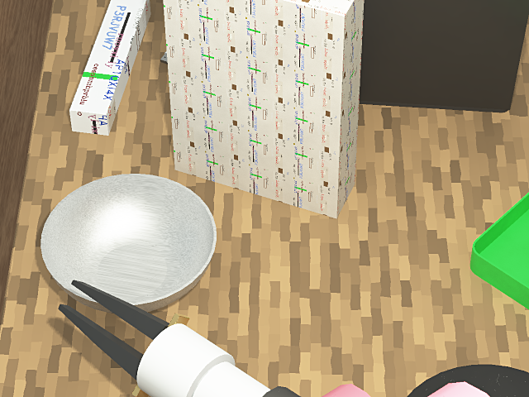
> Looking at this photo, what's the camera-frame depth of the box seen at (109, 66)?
The box seen at (109, 66) sits about 1.88 meters away.
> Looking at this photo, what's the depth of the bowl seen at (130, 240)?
The bowl seen at (130, 240) sits about 1.74 meters away.
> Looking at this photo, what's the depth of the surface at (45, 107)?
The surface at (45, 107) sits about 1.88 meters away.
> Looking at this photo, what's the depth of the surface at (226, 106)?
The surface at (226, 106) sits about 1.70 meters away.
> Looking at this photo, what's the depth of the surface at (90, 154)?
The surface at (90, 154) sits about 1.83 meters away.
